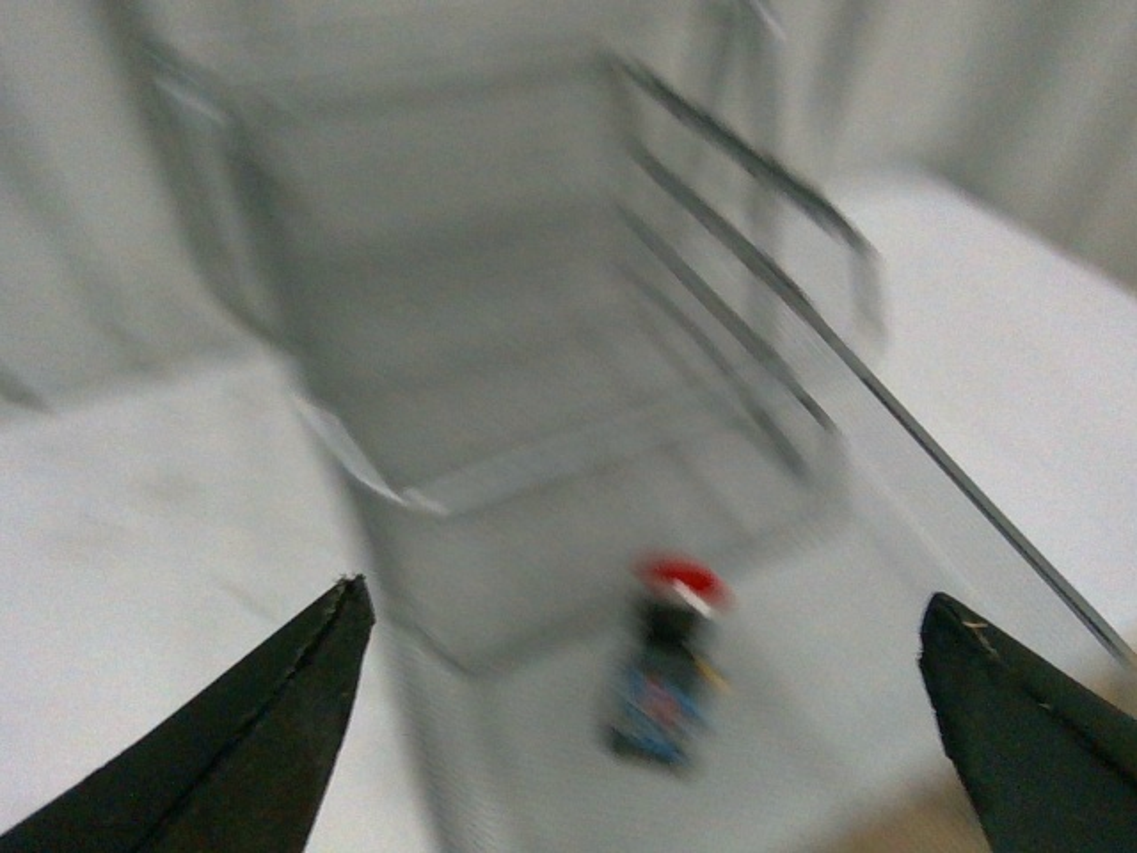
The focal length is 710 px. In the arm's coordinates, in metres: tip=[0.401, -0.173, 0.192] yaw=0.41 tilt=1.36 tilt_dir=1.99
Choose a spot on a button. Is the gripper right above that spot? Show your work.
Button: at (684, 578)
Spot straight below the gripper: below the image
Error right in the image ≈ 0.039 m
Error up in the image ≈ 0.124 m
Image right, in the arm's axes = (cos(yaw), sin(yaw)) = (cos(0.41), sin(0.41)) = (0.917, 0.399)
Image up, in the arm's axes = (-sin(yaw), cos(yaw)) = (-0.399, 0.917)
Move = error right * image right + error up * image up = 0.039 * (0.917, 0.399) + 0.124 * (-0.399, 0.917) = (-0.014, 0.129) m
Goal = tip + move = (0.401, -0.173) + (-0.014, 0.129) = (0.387, -0.044) m
Distance to move = sqrt((-0.014)^2 + 0.129^2) = 0.130 m
Lined up (within 0.02 m)? 0.130 >= 0.02, so no
